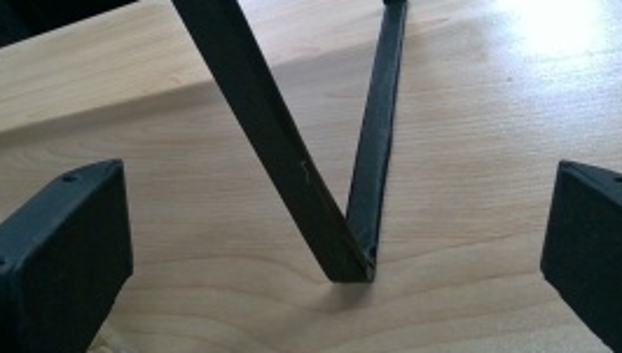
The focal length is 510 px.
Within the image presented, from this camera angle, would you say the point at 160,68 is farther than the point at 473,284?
Yes

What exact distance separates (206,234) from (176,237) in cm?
1.6

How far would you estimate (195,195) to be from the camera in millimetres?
229

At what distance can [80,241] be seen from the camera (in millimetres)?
79

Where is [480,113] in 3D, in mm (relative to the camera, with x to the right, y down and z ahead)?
(66, -25, 201)

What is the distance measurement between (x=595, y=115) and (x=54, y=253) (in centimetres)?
17.5

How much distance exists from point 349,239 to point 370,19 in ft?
0.619

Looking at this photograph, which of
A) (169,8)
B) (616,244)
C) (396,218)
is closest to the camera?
(616,244)

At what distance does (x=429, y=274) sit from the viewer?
0.507 ft

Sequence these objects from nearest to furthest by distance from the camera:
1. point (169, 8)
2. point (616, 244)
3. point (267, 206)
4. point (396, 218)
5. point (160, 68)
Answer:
point (616, 244)
point (396, 218)
point (267, 206)
point (160, 68)
point (169, 8)

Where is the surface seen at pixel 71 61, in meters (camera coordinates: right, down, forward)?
(-0.221, -0.106, 0.454)

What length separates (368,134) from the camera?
8.33 inches

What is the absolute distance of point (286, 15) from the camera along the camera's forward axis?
0.349 meters

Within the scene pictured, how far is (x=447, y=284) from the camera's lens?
150mm

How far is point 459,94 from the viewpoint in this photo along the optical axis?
21.4cm

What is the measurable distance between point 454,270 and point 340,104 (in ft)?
0.367

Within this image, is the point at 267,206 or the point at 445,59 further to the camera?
the point at 445,59

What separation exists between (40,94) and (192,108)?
0.206 meters

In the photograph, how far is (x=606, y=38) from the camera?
0.678 feet

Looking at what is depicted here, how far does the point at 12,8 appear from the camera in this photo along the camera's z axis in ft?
4.889

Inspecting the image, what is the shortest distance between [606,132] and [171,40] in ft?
1.052

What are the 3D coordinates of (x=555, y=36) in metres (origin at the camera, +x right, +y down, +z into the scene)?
(0.105, -0.060, 0.220)
